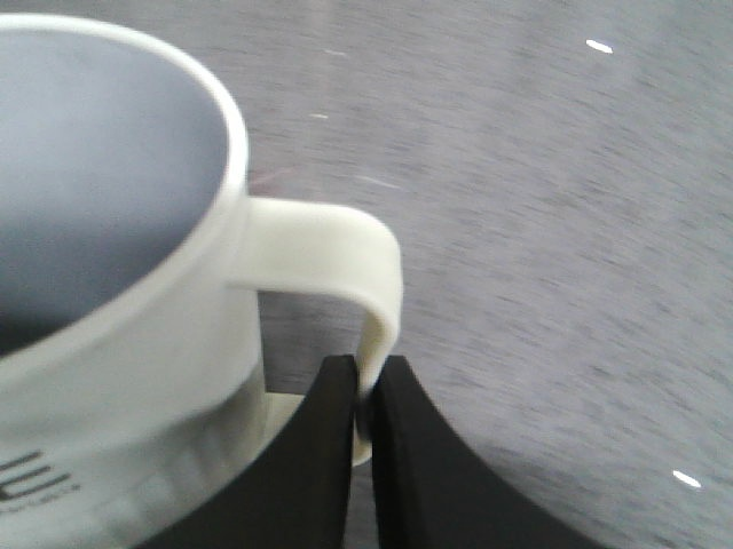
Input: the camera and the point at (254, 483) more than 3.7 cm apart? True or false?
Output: True.
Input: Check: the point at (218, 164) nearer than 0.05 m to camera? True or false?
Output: False.
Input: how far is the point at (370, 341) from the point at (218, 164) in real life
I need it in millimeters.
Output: 45 mm.
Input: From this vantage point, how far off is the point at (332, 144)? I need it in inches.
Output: 9.0 in.
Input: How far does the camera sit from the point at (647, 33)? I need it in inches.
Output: 11.6 in.
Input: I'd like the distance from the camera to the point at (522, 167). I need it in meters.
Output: 0.233 m.
